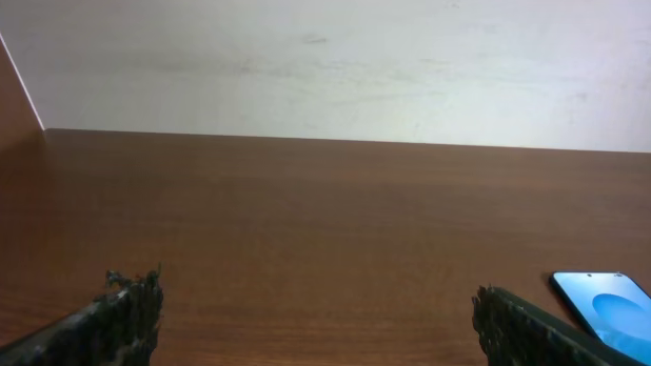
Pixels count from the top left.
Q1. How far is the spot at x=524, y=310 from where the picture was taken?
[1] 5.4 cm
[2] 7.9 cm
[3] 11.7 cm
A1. 2

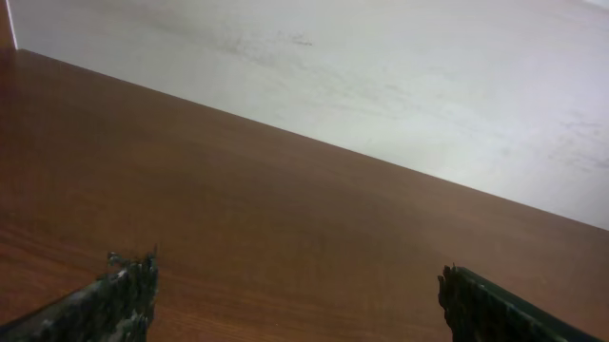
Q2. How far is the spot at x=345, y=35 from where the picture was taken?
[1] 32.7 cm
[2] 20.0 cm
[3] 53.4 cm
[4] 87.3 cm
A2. 3

